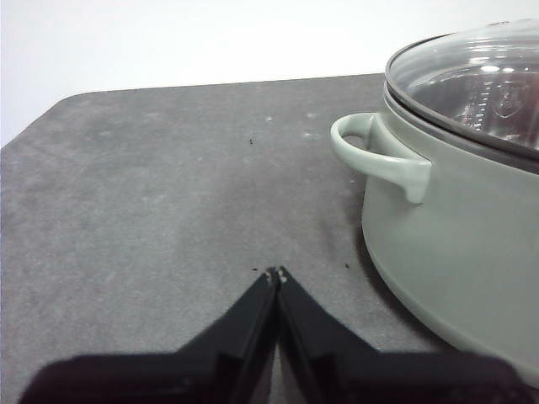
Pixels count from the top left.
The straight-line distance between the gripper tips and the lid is 26 centimeters.
